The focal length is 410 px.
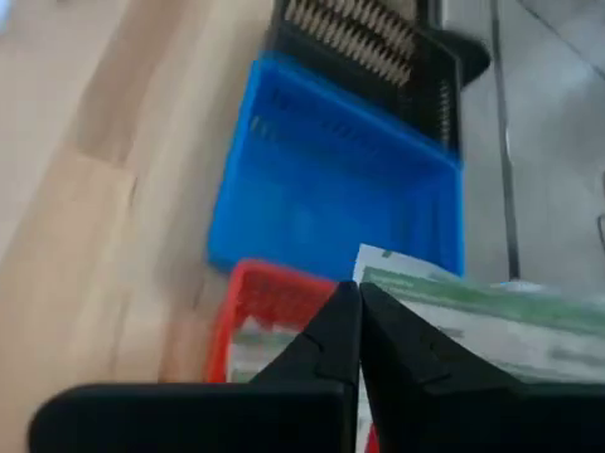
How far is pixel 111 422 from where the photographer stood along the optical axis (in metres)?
0.04

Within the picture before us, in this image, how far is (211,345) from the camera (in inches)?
8.55

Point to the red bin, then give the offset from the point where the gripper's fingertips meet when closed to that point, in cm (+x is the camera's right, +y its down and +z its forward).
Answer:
(262, 313), offset (-3.5, 2.7, 10.4)

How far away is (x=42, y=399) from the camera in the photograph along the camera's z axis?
0.18m

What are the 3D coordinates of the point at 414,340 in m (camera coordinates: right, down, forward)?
(0.020, 0.020, 0.072)

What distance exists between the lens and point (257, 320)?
0.21m

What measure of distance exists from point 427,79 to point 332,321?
0.32 metres

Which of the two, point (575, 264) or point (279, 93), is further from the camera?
point (575, 264)

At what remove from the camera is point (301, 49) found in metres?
0.31

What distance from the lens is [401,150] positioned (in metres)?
0.27

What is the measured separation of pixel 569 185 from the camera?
7.781 feet

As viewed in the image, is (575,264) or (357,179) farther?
(575,264)

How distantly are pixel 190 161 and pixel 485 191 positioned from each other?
1.94 m

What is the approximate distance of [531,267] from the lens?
1.93 m

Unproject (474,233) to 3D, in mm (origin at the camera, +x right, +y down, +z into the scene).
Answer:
(765, 30, 1793)

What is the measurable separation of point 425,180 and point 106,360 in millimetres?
222

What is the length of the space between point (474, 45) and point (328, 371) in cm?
40.3

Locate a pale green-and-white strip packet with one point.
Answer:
(535,330)

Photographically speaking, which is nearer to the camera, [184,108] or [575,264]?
[184,108]
